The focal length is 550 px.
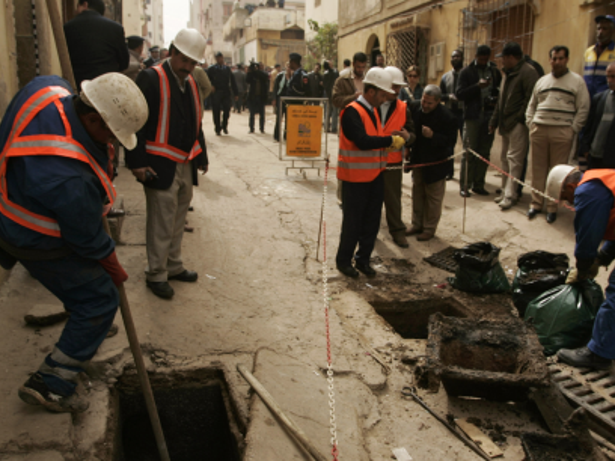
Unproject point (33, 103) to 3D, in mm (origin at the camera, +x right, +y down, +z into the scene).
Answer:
(-1259, -587, 2569)

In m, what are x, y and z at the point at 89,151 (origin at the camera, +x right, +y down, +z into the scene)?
(-1.00, -0.36, 2.56)

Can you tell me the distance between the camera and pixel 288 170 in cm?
943

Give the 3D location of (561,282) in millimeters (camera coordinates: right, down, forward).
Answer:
(2039, 417, 4333)

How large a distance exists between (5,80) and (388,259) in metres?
3.72

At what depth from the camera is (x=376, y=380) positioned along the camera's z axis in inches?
133

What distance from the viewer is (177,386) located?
131 inches

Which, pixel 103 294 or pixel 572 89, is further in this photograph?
pixel 572 89

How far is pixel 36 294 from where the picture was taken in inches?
157

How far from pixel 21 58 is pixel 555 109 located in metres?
5.54

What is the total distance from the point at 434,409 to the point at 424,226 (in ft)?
11.0

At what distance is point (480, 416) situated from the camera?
3250 millimetres

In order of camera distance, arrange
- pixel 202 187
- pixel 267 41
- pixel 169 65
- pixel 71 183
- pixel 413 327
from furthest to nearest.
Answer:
pixel 267 41, pixel 202 187, pixel 413 327, pixel 169 65, pixel 71 183

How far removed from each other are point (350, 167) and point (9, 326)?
2920 millimetres

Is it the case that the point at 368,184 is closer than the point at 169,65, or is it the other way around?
the point at 169,65

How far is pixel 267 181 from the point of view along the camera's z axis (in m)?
8.50

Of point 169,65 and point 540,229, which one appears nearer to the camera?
point 169,65

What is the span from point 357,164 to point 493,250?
1.44 m

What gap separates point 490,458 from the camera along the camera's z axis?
2.85 m

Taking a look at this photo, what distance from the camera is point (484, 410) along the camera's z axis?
331 cm

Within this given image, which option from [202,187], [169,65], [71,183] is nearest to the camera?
[71,183]

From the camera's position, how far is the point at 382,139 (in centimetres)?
486

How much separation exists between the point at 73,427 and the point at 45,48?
11.5 feet
